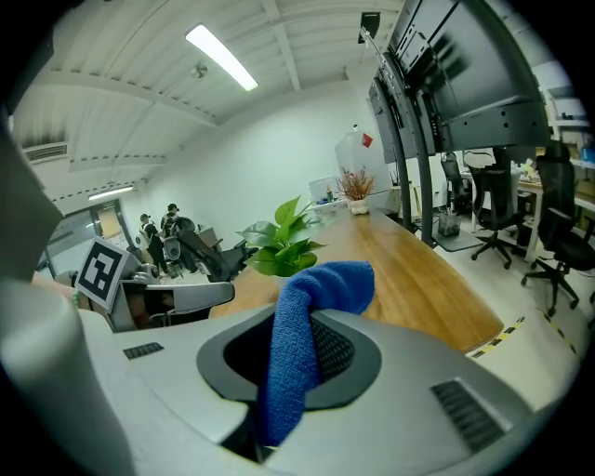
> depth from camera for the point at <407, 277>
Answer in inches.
9.3
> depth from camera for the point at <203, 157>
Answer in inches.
89.6
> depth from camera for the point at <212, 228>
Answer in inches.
109.5
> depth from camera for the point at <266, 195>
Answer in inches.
91.6
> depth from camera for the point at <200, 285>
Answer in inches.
5.9
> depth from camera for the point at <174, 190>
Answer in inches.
103.2
